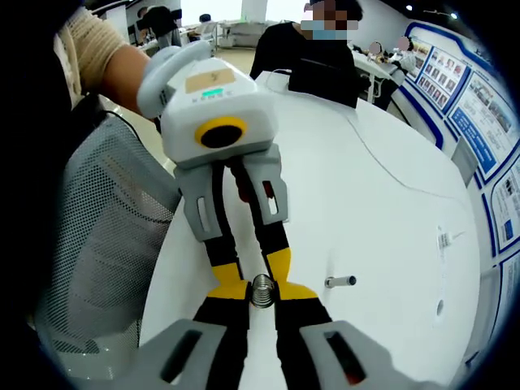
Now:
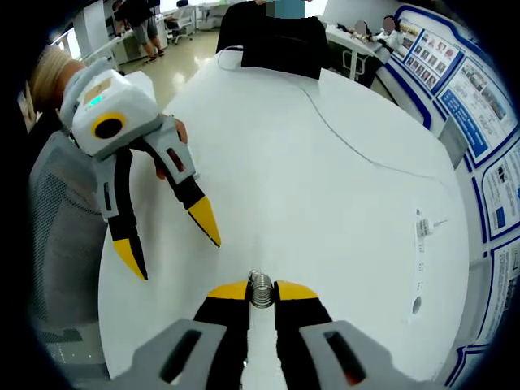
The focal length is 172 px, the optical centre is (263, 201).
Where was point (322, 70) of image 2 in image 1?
[358, 99]
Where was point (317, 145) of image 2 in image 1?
[364, 170]
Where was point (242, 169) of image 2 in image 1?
[311, 187]
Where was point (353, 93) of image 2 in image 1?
[384, 121]
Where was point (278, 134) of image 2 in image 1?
[334, 158]
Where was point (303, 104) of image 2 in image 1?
[348, 132]
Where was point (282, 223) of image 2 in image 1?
[346, 235]
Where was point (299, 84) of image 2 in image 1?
[342, 112]
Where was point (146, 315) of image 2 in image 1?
hidden
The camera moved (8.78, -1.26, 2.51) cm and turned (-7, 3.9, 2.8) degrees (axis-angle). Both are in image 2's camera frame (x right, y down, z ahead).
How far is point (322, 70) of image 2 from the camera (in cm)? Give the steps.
Match in image 1: (358, 99)
Lens distortion: too large to triangulate
Depth by eye ≈ 42.5 cm
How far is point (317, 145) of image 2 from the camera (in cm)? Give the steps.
Match in image 1: (364, 170)
Lens distortion: too large to triangulate
Depth by eye ≈ 28.5 cm
